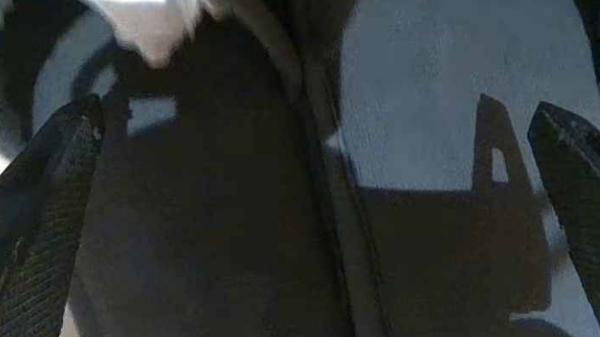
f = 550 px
Find the distance between the slippers at <279, 81> and the camera. In centimetres, please. Number only.
Answer: 10.6
Work out how far point <66, 85> is from the camera's viewpoint. In centimetres, please. Number only.
Answer: 12.3
depth from camera for point <397, 115>
In centimetres, please. Number only.
Answer: 10.8
distance camera point <429, 105>
In centimetres, please. Number only.
Answer: 10.9
How far into the scene is point <481, 83>, counting from the camera (centimetres)? Number only.
Answer: 10.8
Could you estimate how far point <241, 107> is from the camera (centimetres)? Number only.
Answer: 10.5
Find the depth of point <431, 104>. In centimetres, please. Number only.
Answer: 10.9
